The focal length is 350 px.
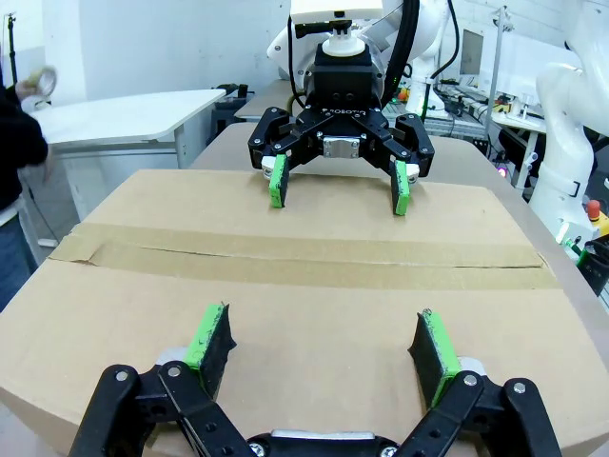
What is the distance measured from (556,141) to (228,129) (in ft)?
2.342

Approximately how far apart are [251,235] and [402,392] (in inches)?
5.32

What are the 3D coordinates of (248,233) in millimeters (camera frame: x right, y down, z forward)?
(-36, 0, 224)

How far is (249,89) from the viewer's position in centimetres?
322.1

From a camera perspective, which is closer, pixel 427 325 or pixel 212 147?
pixel 427 325

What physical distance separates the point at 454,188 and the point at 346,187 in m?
0.099

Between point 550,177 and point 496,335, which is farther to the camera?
point 550,177

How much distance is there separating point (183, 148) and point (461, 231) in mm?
1041

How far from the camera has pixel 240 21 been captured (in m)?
2.800

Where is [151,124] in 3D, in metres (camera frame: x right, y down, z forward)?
(-0.431, -0.309, 0.877)

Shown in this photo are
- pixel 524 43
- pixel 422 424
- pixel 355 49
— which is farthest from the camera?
pixel 524 43

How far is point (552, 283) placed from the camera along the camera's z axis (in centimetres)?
17.9

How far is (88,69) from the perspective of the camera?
4.780ft

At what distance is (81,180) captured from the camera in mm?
1475

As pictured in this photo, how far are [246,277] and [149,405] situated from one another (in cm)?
10.4

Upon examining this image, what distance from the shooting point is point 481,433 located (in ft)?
0.294

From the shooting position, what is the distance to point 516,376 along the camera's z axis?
129mm

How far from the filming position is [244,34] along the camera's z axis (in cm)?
287.7

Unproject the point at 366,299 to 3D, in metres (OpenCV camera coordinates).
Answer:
(0.032, 0.034, 0.174)

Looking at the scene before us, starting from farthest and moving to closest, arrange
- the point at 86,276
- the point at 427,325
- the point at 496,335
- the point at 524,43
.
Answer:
the point at 524,43 > the point at 86,276 > the point at 496,335 > the point at 427,325

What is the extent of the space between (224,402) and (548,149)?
28.29 inches

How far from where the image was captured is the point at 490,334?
151 mm

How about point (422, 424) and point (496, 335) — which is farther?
point (496, 335)
